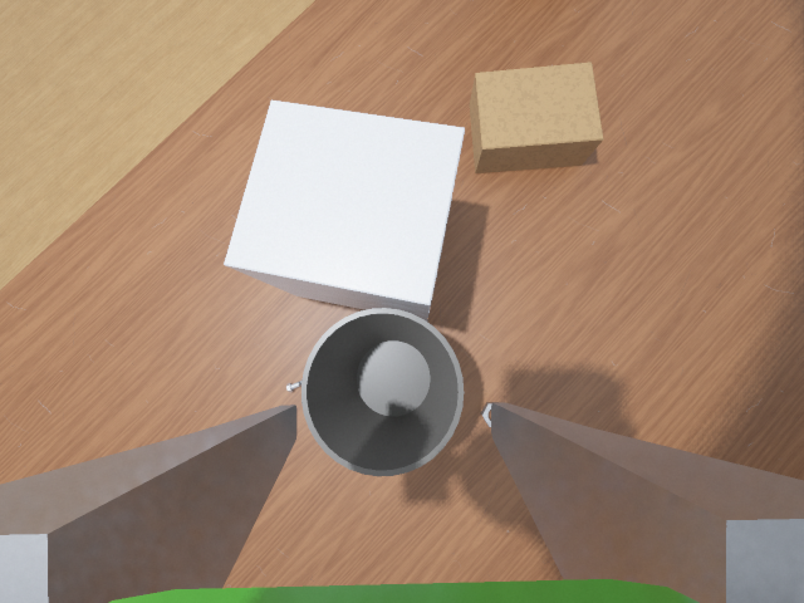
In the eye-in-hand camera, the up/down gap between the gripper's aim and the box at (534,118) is 18 cm up.
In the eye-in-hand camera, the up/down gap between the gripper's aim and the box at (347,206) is 10 cm up.
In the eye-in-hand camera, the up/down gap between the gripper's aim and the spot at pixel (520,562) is 13 cm down.
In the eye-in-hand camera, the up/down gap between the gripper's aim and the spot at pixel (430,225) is 9 cm up.
